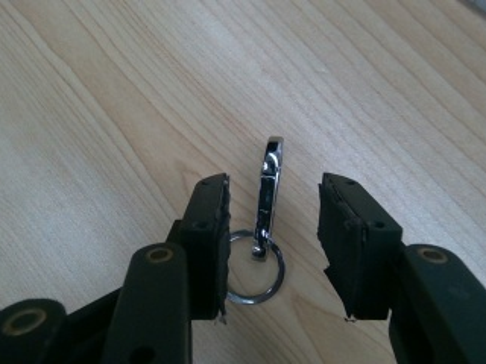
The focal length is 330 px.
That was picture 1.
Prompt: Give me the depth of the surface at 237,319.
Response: Somewhere near 5.3 inches.

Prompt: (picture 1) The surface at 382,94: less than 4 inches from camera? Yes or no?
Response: no

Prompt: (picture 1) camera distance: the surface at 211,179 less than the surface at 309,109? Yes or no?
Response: yes

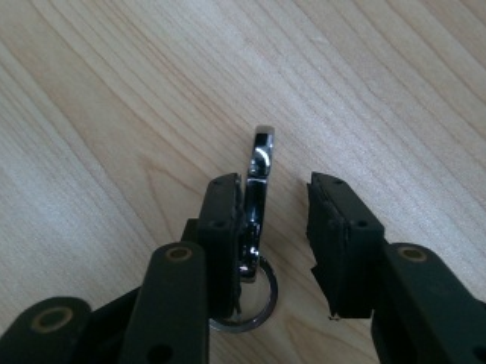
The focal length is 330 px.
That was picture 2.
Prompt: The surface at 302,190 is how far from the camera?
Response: Looks like 4.5 inches.

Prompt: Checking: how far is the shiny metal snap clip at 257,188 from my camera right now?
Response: It's roughly 3.2 inches from the lens.

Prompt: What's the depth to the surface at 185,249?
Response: Estimated at 2.8 inches.

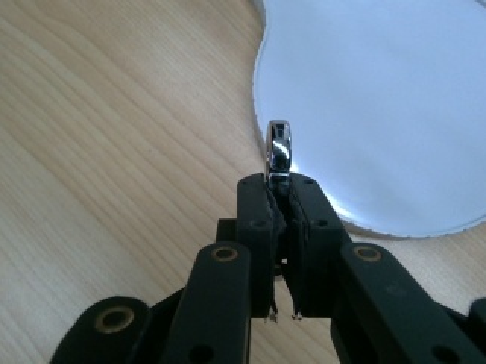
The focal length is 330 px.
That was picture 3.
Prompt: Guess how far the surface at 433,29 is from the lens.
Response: The camera is 7.9 inches from the surface at 433,29.

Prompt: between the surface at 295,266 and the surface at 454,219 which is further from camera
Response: The surface at 454,219, it's more distant.

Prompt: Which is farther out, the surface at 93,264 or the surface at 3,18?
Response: The surface at 3,18, it's more distant.

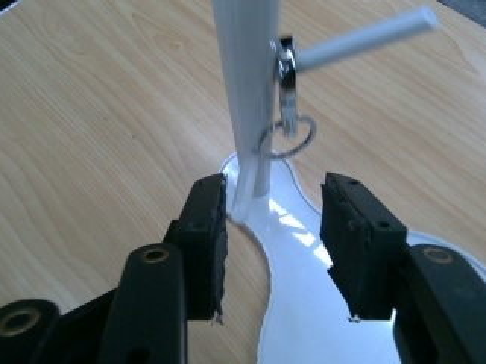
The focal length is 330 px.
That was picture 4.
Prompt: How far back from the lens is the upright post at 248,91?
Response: The camera is 4.8 inches from the upright post at 248,91.

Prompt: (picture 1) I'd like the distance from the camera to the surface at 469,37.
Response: 5.5 inches, roughly.

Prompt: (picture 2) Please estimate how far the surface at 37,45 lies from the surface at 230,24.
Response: About 2.8 inches apart.

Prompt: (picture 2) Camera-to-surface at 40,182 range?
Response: Depth: 4.6 inches.

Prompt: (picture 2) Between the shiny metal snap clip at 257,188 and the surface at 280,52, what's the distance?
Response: That's roughly 2.3 inches.

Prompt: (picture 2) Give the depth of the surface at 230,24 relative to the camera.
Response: 4.6 inches.

